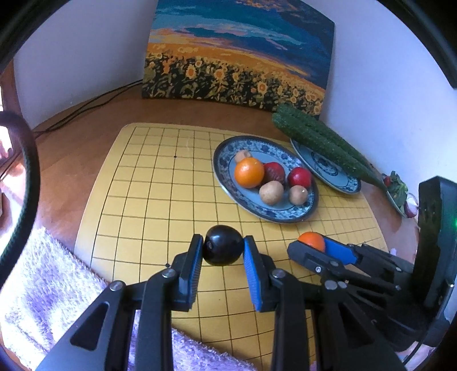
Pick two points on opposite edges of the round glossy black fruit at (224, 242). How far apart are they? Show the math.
Physical span ≈ 2.8 cm
Edges: (220, 266), (227, 225)
Span in the image = √((227 − 220)² + (266 − 225)²) = 42 px
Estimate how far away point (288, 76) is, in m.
0.345
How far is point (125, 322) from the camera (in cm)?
5.2
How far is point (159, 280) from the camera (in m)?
0.071
